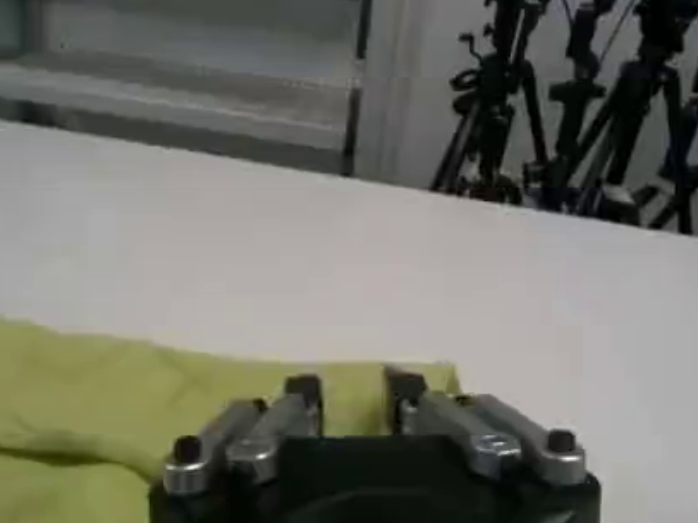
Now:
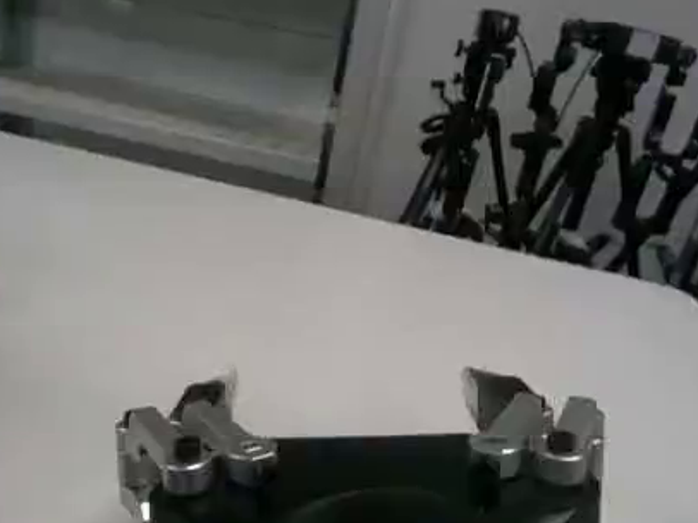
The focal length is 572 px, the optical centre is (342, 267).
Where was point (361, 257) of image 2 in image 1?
[401, 234]
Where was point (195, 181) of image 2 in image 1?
[219, 162]
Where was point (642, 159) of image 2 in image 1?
[692, 102]
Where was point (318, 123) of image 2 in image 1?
[344, 88]
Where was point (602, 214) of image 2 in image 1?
[649, 164]
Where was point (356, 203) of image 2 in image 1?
[386, 171]
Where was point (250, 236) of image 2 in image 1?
[281, 219]
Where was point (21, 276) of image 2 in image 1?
[42, 281]
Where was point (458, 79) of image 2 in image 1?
[488, 31]
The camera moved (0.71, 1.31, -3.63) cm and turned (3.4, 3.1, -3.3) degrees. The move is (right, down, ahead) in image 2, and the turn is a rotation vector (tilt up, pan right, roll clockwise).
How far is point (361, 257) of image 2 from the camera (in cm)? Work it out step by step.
Same point in image 1: (401, 234)
Lens distortion: small
Corrected for the turn = (401, 234) rotated by (-3.4, -3.1, 3.3) degrees = (371, 271)
Parallax in y = 271 - 257 = 14 px
Pixels from centre = 271 - 267 = 4 px
Depth = (focal length * move down - pixels from centre * move ahead) / parallax = (572 * 1.31 - 4 * (-3.63)) / 14 = (749.32 - (-14.52)) / 14 = 763.84 / 14 = 54.6 cm
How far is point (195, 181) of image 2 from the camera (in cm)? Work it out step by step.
Same point in image 1: (219, 162)
Lens distortion: small
Corrected for the turn = (219, 162) rotated by (-3.4, -3.1, 3.3) degrees = (193, 188)
Parallax in y = 188 - 181 = 7 px, too small to triangulate
Depth by eye ~ 64.6 cm
